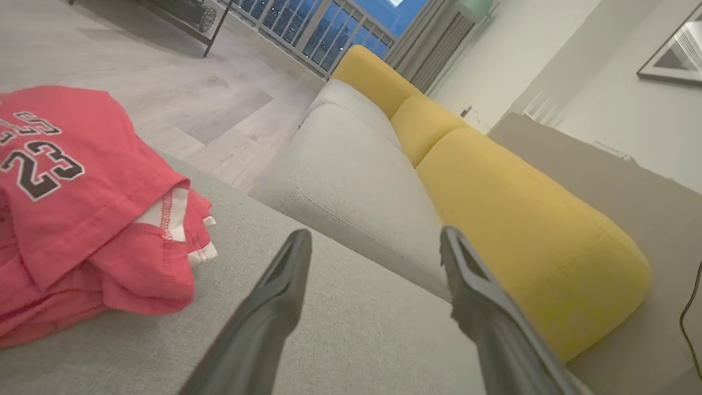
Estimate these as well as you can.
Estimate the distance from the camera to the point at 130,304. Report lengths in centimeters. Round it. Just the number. 21
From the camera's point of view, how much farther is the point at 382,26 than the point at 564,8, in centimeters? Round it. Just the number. 169
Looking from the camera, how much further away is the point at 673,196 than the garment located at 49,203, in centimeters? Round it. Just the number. 63
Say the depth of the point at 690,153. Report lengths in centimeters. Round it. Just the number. 108
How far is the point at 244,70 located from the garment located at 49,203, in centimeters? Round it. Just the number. 254
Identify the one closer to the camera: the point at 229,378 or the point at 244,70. point at 229,378
